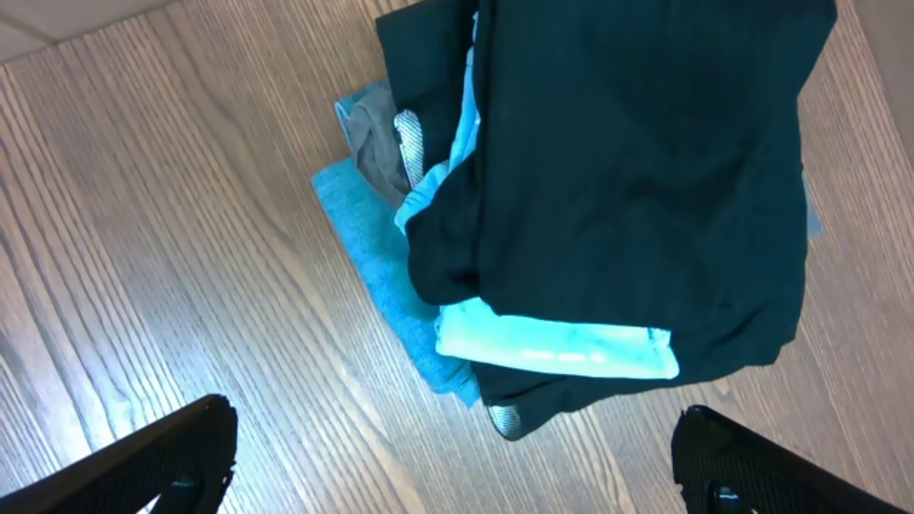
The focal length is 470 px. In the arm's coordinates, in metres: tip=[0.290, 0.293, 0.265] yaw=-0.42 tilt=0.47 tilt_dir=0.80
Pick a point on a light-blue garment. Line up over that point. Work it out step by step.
Light-blue garment: at (516, 341)
Where the gripper would land: (399, 300)
Gap right in the picture: about 0.067 m
Gap up in the picture: about -0.019 m
Picture right, in the arm's axes = (cos(yaw), sin(yaw)) = (cos(-0.42), sin(-0.42)) = (0.913, -0.408)
Picture up, in the arm's axes = (-sin(yaw), cos(yaw)) = (0.408, 0.913)
Move = gap right * picture right + gap up * picture up = 0.067 * (0.913, -0.408) + (-0.019) * (0.408, 0.913) = (0.053, -0.045) m
Goal = tip + move = (0.290, 0.293) + (0.053, -0.045) = (0.343, 0.248) m
Distance to move = sqrt(0.053^2 + (-0.045)^2) = 0.070 m
Lined up before the move (within 0.02 m)? 0.070 >= 0.02, so no
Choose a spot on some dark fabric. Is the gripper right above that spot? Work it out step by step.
Dark fabric: at (423, 30)
Where the gripper would land: (399, 300)
Gap right in the picture: about 0.010 m
Gap up in the picture: about 0.168 m
Picture right, in the arm's axes = (cos(yaw), sin(yaw)) = (cos(-0.42), sin(-0.42)) = (0.913, -0.408)
Picture up, in the arm's axes = (-sin(yaw), cos(yaw)) = (0.408, 0.913)
Move = gap right * picture right + gap up * picture up = 0.010 * (0.913, -0.408) + 0.168 * (0.408, 0.913) = (0.078, 0.149) m
Goal = tip + move = (0.290, 0.293) + (0.078, 0.149) = (0.368, 0.442) m
Distance to move = sqrt(0.078^2 + 0.149^2) = 0.168 m
Lined up (within 0.02 m)? 0.168 >= 0.02, so no
